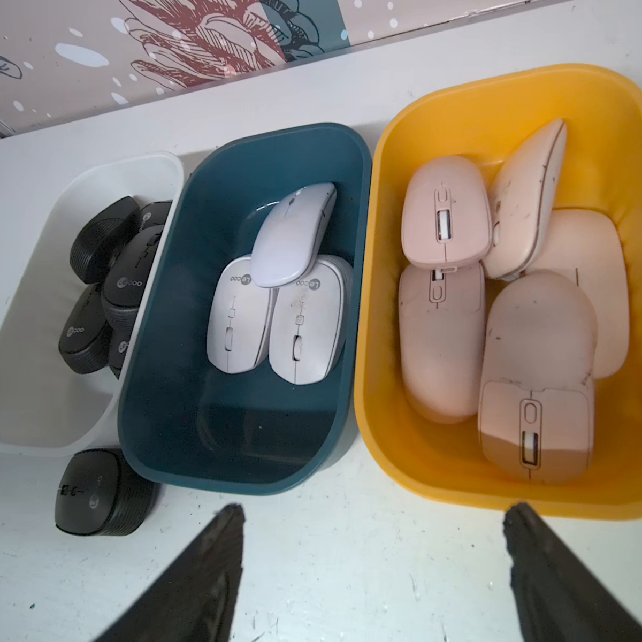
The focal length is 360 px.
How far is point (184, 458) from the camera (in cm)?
25.0
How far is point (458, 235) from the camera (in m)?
0.224
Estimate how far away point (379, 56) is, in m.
0.385
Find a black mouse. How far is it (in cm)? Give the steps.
Pixel: (130, 270)
Opposite edges: (112, 326), (140, 232)
Size in the image = √((140 − 112)² + (326 − 232)²) = 98 px
Real size ≈ 8.3 cm
Depth = focal length × real size ÷ size in the image = 360 × 8.3 ÷ 98 = 30.5 cm
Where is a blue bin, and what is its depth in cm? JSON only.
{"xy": [213, 431], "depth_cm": 28.6}
